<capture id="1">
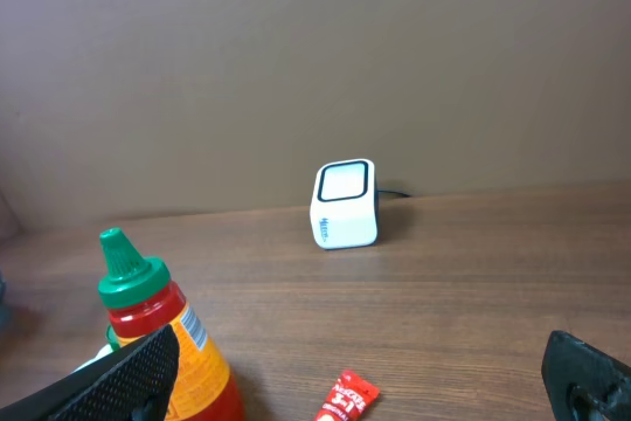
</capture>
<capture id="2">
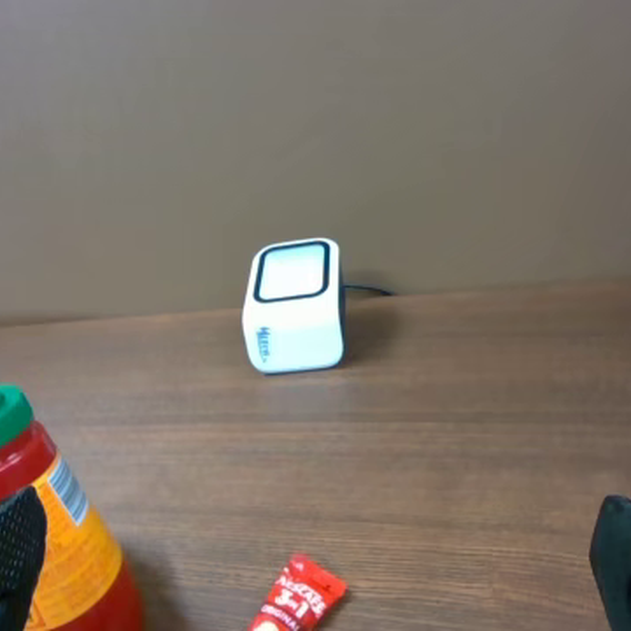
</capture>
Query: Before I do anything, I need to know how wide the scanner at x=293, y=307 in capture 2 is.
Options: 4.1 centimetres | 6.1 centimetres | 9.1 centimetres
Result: 9.1 centimetres
